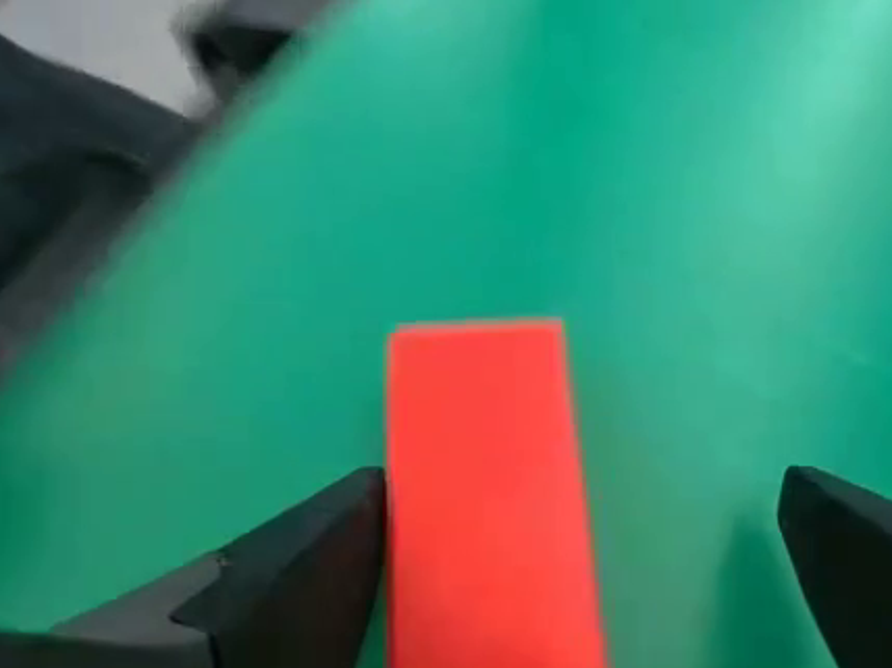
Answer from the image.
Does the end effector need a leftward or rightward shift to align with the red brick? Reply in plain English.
Left, as far as I can tell.
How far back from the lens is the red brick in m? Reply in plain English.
0.096 meters.
